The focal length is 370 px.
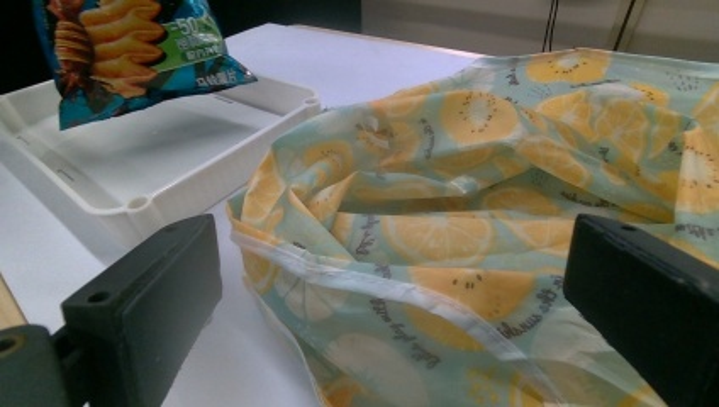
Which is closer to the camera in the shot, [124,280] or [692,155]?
[124,280]

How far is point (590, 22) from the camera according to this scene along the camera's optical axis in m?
1.23

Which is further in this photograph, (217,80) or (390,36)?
(390,36)

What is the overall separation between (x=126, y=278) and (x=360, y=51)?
52.0cm

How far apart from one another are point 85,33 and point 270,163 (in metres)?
0.23

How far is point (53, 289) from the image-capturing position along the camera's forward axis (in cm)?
23.1

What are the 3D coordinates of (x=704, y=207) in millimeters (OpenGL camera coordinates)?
(144, -1, -152)

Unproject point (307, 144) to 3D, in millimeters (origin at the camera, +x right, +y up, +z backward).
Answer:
(-29, 34, -213)

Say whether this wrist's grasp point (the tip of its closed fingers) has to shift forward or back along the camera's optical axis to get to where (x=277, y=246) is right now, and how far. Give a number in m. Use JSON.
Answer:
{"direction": "forward", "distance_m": 0.038}

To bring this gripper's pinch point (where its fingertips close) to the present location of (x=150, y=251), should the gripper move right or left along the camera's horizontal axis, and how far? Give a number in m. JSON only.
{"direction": "left", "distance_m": 0.050}

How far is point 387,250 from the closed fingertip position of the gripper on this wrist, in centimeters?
6.1

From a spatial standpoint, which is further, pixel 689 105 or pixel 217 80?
pixel 217 80

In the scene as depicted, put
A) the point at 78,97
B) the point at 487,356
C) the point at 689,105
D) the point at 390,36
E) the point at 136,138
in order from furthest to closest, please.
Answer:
the point at 390,36, the point at 136,138, the point at 78,97, the point at 689,105, the point at 487,356

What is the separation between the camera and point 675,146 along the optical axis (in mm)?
197

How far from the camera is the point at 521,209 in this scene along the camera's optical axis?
239 mm

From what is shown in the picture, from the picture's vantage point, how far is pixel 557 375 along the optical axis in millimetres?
116

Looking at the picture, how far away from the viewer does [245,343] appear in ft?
0.63

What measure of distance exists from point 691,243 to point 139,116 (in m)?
0.48

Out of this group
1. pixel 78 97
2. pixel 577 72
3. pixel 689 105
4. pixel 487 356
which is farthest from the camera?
pixel 78 97

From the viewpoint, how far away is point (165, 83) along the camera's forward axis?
315 millimetres

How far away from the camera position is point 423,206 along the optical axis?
241mm

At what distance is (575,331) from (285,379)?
0.13 m

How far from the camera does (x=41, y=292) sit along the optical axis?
0.755ft

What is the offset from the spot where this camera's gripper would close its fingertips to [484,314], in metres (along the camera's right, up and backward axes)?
(0.034, -0.029, -0.012)

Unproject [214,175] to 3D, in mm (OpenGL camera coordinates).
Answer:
(-103, 21, -263)

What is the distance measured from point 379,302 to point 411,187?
11.2cm

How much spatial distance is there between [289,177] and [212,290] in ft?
0.40
